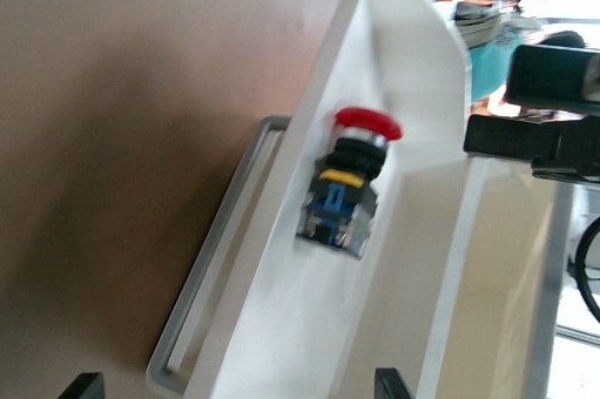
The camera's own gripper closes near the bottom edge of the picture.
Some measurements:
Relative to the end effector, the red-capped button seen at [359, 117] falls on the right.
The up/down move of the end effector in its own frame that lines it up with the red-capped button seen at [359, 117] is 4.3 in up.
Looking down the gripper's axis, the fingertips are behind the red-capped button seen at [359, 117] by 5.5 in.
